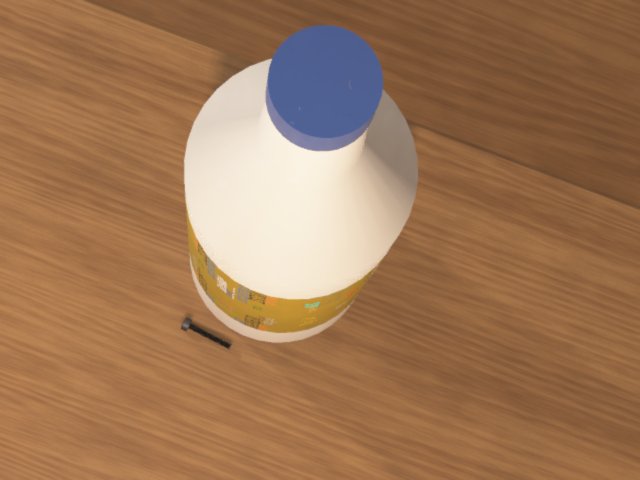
Is pixel <118, 470> or the bottle at <296, 186> the nearer one?
=> The bottle at <296, 186>.
Which one's further back, the bolt at <202, 332> or pixel <317, 189>?
=> The bolt at <202, 332>.
dist the bolt at <202, 332> to pixel <317, 189>? Round it. Say it as you would aloud.
=> Twenty-four centimetres.
Checking: how far is the bottle at <296, 186> from pixel <562, 324>? Round it. Say it as you would aloud.
=> Twenty-seven centimetres.
How far from the camera would you say pixel <195, 297> is? Round it. Say it as you would aloud.
=> Seventy-four centimetres.
Give me the range from the camera to pixel <217, 389>. Round it. Say it as you would aloud.
=> Seventy-three centimetres.
Pixel <562, 324> or pixel <442, 82>, farther from camera?
=> Pixel <442, 82>.
Has pixel <238, 91> got more than 30 centimetres of space between it and the camera? (yes/no)
=> Yes.
